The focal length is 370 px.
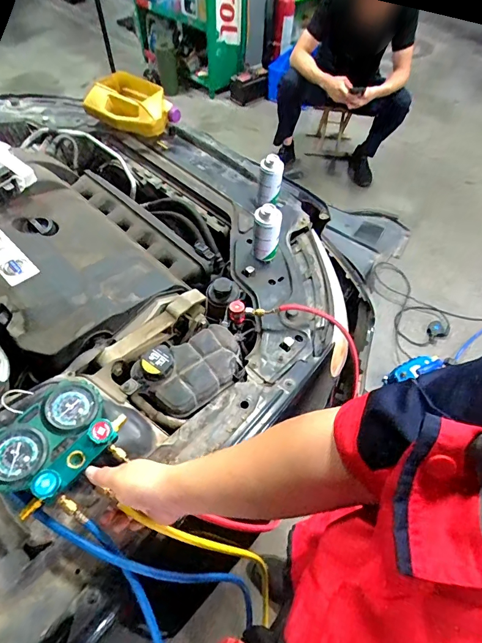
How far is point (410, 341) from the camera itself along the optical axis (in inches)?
64.94

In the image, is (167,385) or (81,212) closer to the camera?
(167,385)

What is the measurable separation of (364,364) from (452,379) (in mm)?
863

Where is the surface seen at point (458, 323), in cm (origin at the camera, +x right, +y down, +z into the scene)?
(99.6, 0.7, 169.6)

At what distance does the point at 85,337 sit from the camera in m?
0.71

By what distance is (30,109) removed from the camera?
4.538 ft

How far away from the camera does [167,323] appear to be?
29.68 inches

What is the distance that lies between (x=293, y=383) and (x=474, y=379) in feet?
1.52

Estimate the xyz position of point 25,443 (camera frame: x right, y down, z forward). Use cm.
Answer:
(-29.1, 16.4, 49.9)

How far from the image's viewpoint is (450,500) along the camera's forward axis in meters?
0.21

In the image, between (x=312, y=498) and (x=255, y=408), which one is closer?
(x=312, y=498)

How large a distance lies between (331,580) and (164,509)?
8.33 inches

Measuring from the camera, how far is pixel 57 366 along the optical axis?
716 millimetres

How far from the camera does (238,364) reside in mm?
741

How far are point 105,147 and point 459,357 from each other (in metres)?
1.60

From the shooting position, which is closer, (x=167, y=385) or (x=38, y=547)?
(x=38, y=547)

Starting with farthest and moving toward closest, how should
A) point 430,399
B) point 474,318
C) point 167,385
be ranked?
point 474,318
point 167,385
point 430,399

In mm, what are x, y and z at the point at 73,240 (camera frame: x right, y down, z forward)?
(-379, -182, 836)

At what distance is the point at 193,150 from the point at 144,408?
1.00 m

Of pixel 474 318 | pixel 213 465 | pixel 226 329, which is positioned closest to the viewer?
pixel 213 465

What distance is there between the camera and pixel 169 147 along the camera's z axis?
127.4cm

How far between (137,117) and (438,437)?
1338 millimetres

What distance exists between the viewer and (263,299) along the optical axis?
88.0 centimetres
